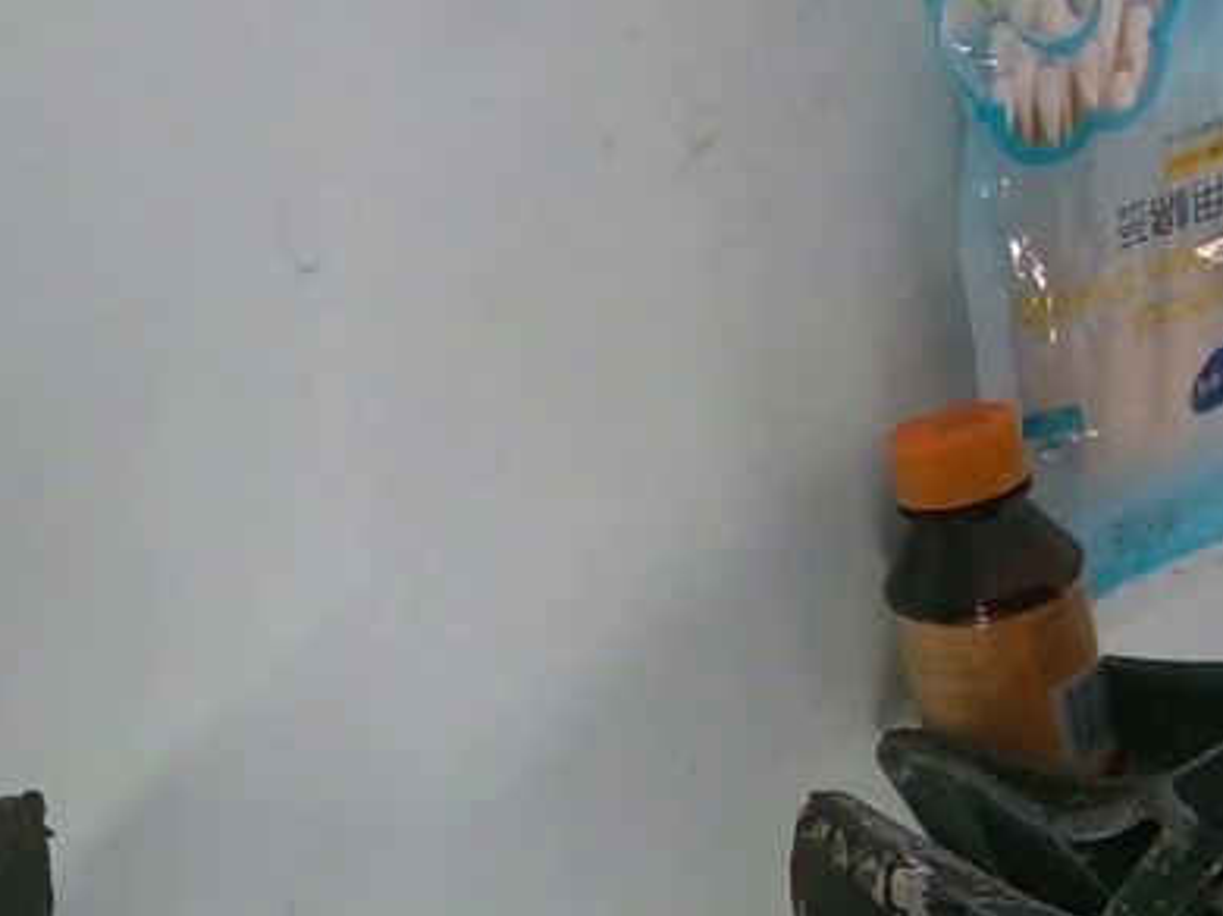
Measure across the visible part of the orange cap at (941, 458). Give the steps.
Actual size ~ 2.7 cm
Endpoints: (895, 467), (1021, 444)
Size in the image = sqrt((1021 - 895)**2 + (467 - 444)**2) = 128 px
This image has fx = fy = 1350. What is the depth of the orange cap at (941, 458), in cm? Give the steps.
Distance = focal length * actual size / size in the image = 1350 * 2.7 / 128 = 28.5 cm
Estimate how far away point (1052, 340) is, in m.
0.324
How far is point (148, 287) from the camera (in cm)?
27.9
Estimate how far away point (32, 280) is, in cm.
27.3
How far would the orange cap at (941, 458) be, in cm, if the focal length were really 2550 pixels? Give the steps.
Distance = focal length * actual size / size in the image = 2550 * 2.7 / 128 = 53.8 cm
